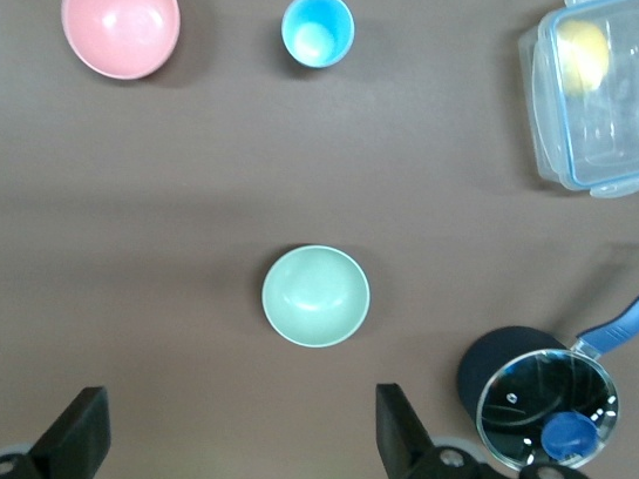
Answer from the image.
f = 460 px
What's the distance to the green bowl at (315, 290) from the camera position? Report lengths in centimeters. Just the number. 61.3
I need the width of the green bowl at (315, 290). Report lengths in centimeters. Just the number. 13.8
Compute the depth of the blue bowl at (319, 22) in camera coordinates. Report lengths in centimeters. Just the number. 54.4
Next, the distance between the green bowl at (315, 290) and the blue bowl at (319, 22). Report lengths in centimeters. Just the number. 33.8
